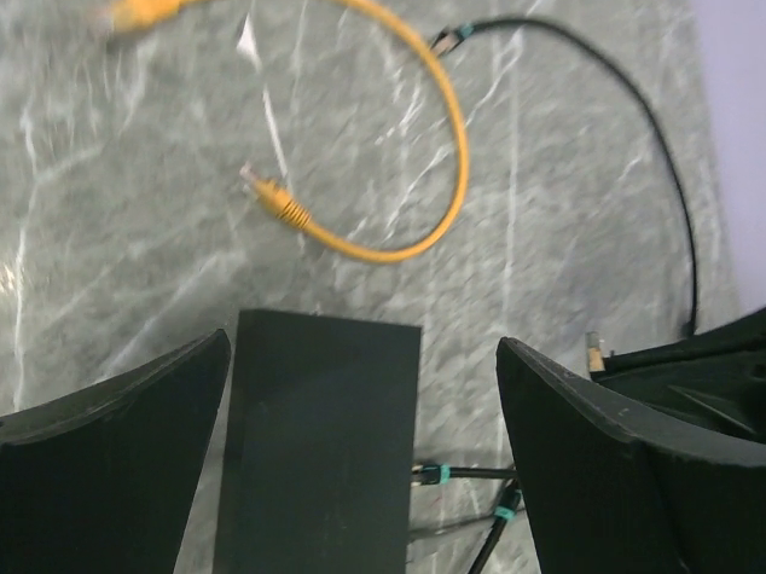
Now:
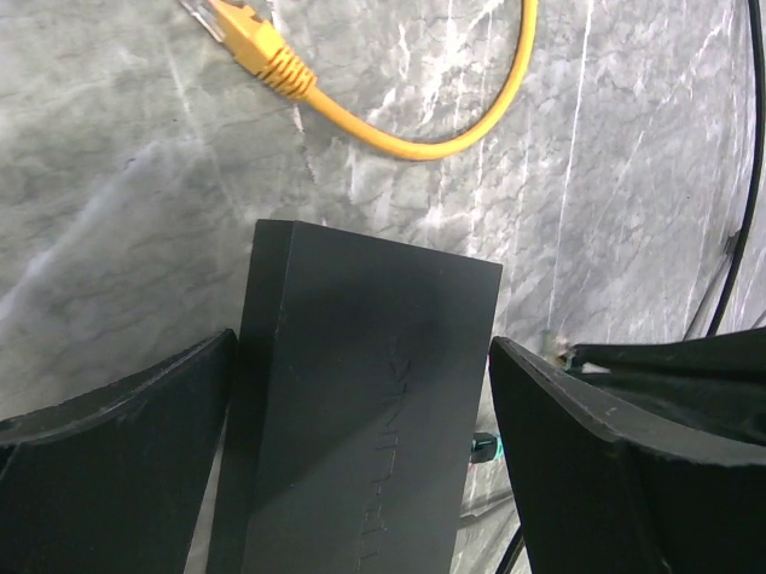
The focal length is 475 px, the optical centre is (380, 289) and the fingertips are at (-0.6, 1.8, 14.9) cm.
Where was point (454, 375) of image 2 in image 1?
[390, 409]
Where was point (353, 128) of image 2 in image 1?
[335, 245]
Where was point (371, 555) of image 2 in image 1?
[334, 548]
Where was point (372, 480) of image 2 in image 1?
[331, 485]
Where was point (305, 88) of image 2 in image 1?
[304, 223]
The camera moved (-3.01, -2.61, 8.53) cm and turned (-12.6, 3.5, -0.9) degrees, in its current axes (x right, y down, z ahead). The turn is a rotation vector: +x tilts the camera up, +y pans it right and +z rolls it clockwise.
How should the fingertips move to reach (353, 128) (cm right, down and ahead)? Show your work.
Same point in image 1: (335, 245)
Lens distortion: small
Corrected for the turn = (335, 245) rotated by (12.6, -3.5, 0.9) degrees = (304, 134)
Parallax in x = 304 − 353 = -49 px
Pixels from centre = 304 − 380 = -76 px
Depth = (focal length × move right − pixels from centre × move ahead) / parallax = (475 × (-3.01) − (-76) × 8.53) / (-49) = (-1429.75 − (-648.28)) / (-49) = -781.47 / (-49) = 15.9 cm
Right of the camera = (x − centre x) × depth / focal length = (353 − 380) × 15.9 / 475 = -0.9 cm
Down from the camera = (y − centre y) × depth / focal length = (128 − 289) × 15.9 / 475 = -5.4 cm
Offset = (right, down, depth) − fingertips = (-0.9, -5.4, 15.9) − (-0.6, 1.8, 14.9) = (-0.3, -7.2, 1.0) cm
Would closing now pinch that exact spot? no
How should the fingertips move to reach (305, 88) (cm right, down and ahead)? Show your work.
Same point in image 1: (304, 223)
Lens distortion: small
Corrected for the turn = (304, 223) rotated by (12.6, -3.5, 0.9) degrees = (270, 108)
Parallax in x = 270 − 305 = -35 px
Pixels from centre = 270 − 380 = -110 px
Depth = (focal length × move right − pixels from centre × move ahead) / parallax = (475 × (-3.01) − (-110) × 8.53) / (-35) = (-1429.75 − (-938.3)) / (-35) = -491.45 / (-35) = 14.0 cm
Right of the camera = (x − centre x) × depth / focal length = (305 − 380) × 14.0 / 475 = -2.2 cm
Down from the camera = (y − centre y) × depth / focal length = (88 − 289) × 14.0 / 475 = -5.9 cm
Offset = (right, down, depth) − fingertips = (-2.2, -5.9, 14.0) − (-0.6, 1.8, 14.9) = (-1.6, -7.7, -0.9) cm
Would closing now pinch that exact spot? no
